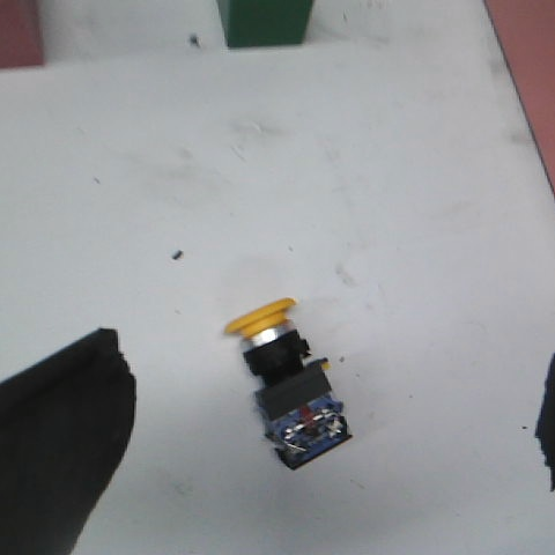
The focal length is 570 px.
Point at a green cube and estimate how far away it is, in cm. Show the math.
Pixel: (251, 22)
Opposite edges: (222, 23), (306, 23)
Apparent size = 306 - 222 = 84 px
Physical size: about 4.9 cm
Depth = focal length * physical size / apparent size = 570 * 4.9 / 84 = 33.2 cm
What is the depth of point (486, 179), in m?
0.361
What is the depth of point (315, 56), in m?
0.362
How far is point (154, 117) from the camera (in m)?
0.324
